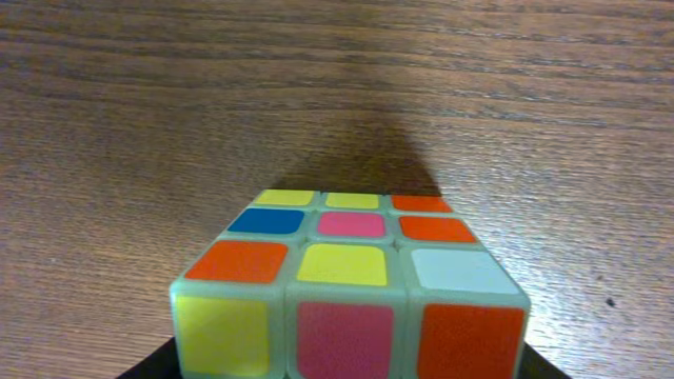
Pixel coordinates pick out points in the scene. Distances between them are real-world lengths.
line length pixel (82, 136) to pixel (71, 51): 2.6 cm
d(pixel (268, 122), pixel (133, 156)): 4.6 cm
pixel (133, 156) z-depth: 10.9 cm
